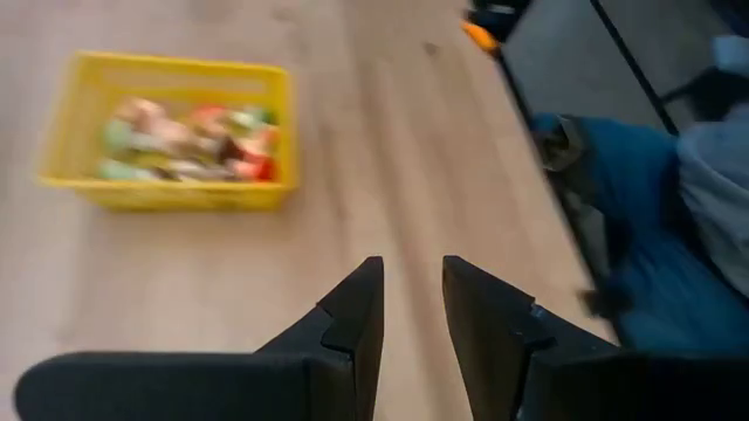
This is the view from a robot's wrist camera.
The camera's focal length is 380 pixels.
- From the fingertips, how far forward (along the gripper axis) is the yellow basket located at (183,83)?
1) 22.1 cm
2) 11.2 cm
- 1
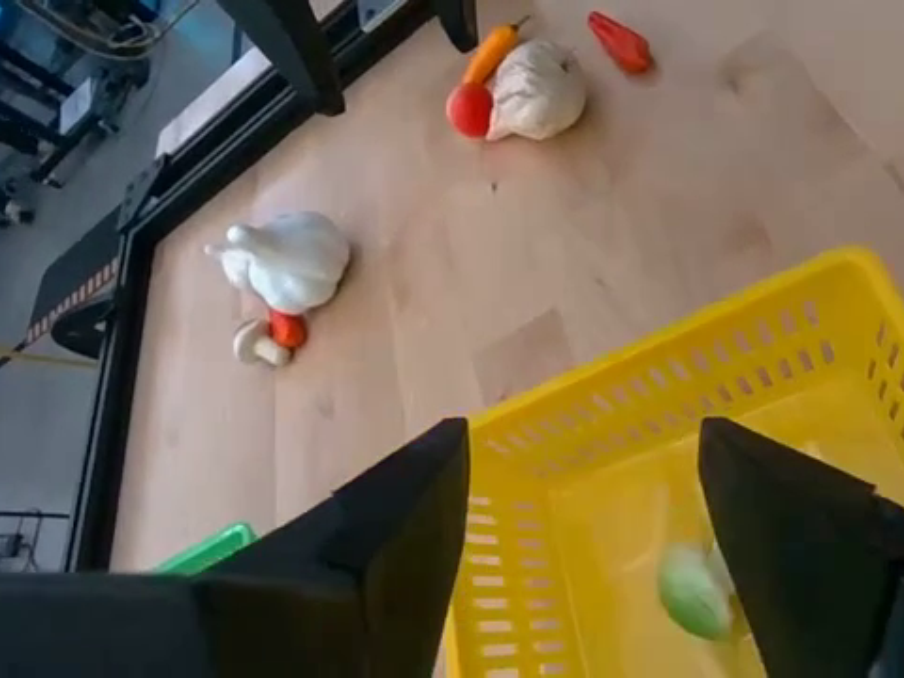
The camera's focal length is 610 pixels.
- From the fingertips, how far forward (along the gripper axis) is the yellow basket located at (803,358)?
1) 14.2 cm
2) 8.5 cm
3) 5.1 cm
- 2
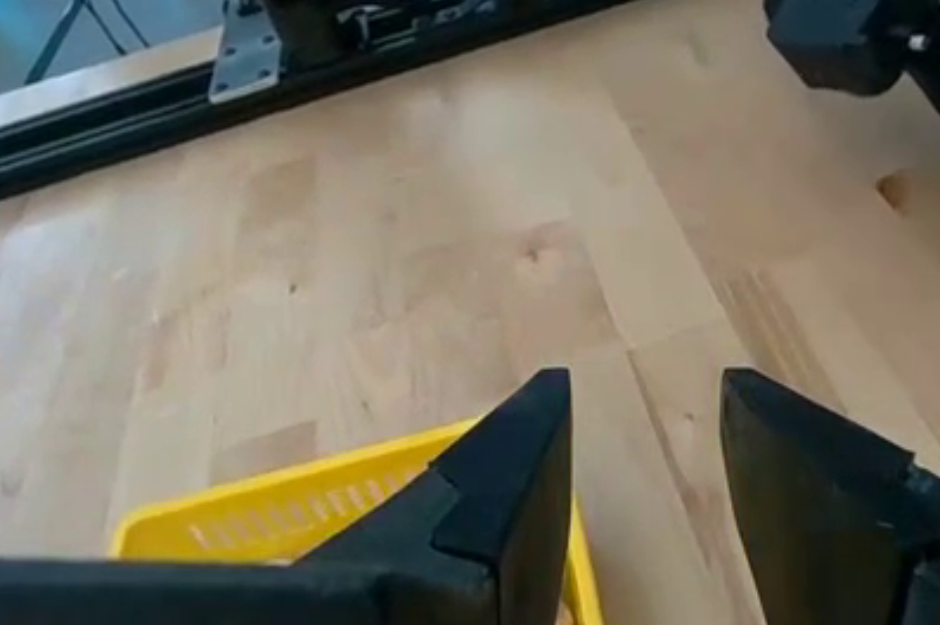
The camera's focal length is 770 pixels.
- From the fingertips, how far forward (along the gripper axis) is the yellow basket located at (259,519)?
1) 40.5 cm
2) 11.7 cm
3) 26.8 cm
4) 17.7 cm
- 2
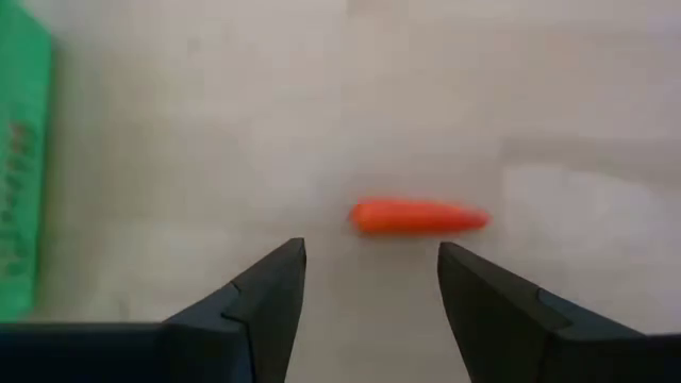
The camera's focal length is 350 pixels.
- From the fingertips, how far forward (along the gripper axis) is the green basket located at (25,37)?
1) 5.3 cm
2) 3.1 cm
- 1
